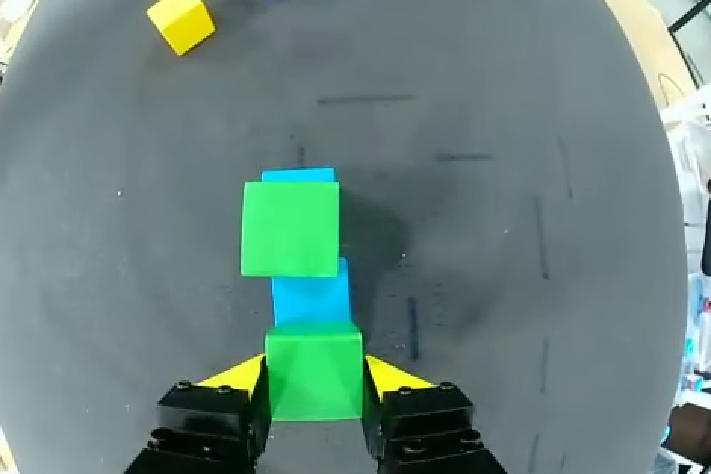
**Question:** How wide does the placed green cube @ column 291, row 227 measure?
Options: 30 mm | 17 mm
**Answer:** 30 mm

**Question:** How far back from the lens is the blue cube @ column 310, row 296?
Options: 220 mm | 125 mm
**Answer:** 125 mm

